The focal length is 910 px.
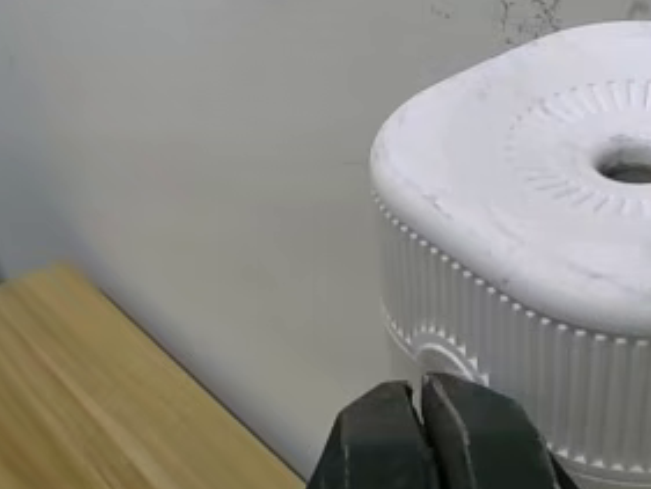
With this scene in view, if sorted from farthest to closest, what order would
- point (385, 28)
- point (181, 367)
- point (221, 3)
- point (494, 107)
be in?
point (181, 367)
point (221, 3)
point (385, 28)
point (494, 107)

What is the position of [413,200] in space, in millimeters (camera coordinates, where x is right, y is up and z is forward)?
(10, 5, 99)

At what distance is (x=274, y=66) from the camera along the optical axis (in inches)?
12.06

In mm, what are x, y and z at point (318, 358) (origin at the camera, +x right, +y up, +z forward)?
(-2, -49, 386)

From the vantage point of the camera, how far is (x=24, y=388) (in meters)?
0.50

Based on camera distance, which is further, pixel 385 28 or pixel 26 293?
pixel 26 293

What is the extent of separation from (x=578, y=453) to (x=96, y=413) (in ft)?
1.37

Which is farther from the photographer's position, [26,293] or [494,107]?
[26,293]

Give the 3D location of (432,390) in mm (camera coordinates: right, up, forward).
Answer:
(11, -14, 88)

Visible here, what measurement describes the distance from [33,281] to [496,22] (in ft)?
1.55

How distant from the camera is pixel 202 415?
464 millimetres

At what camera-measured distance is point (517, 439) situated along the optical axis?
0.08 metres

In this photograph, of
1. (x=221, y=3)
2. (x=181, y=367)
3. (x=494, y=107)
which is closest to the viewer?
(x=494, y=107)

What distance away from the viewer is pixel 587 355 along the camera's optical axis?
0.281 feet

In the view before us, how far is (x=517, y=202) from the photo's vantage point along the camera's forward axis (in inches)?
3.74

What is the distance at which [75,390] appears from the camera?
496mm

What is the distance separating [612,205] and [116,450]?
39.5 centimetres

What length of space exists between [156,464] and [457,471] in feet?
1.26

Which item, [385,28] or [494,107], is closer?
[494,107]

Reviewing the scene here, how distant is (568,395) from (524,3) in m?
0.13

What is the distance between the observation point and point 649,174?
0.10 metres

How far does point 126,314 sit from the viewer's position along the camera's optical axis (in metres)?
0.58

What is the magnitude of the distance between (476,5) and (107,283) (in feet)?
1.40
